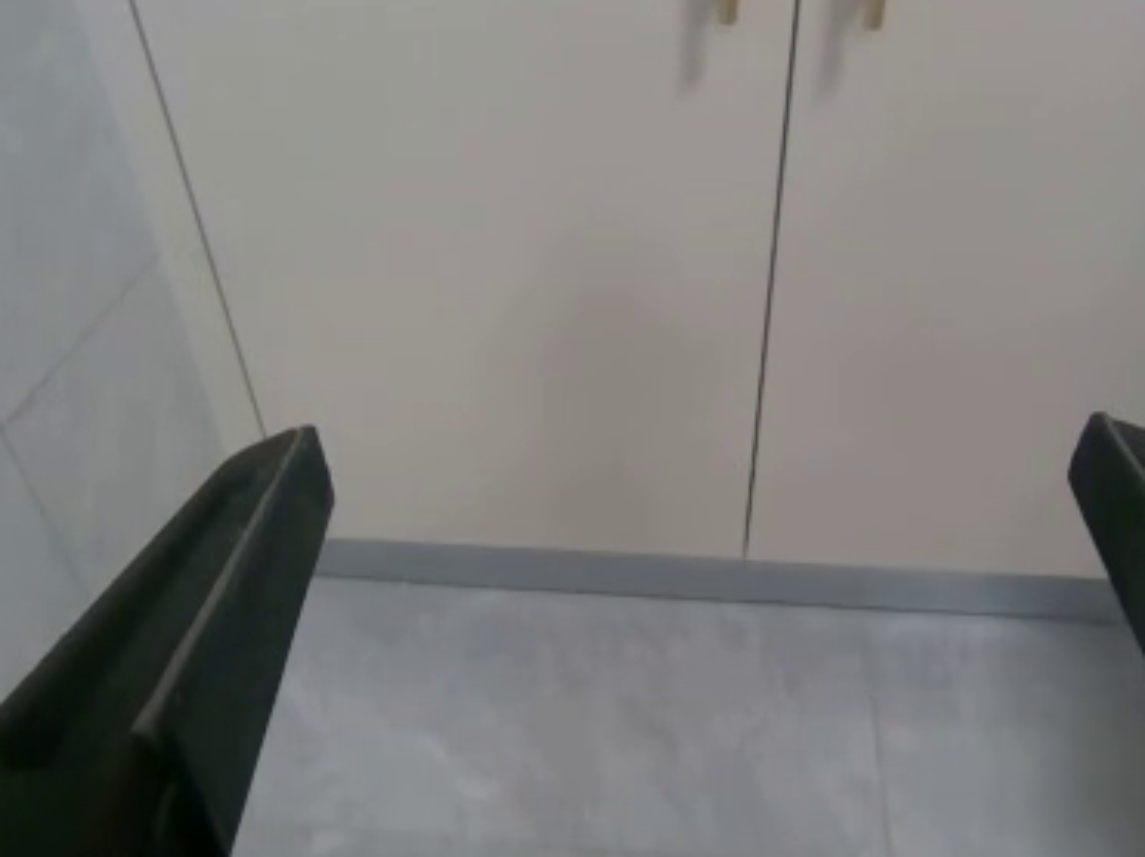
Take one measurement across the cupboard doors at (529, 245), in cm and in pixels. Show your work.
Physical size ≈ 39.1 cm
Edges: (208, 245), (772, 245)
Size in the image = 772 - 208 = 564 px
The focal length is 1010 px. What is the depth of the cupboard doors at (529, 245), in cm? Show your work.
Depth = focal length × physical size / size in the image = 1010 × 39.1 / 564 = 70.0 cm
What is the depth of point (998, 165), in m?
0.63
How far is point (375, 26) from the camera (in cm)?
59.7
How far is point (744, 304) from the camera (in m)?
0.72
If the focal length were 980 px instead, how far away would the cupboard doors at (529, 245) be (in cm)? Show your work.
Depth = focal length × physical size / size in the image = 980 × 39.1 / 564 = 67.9 cm
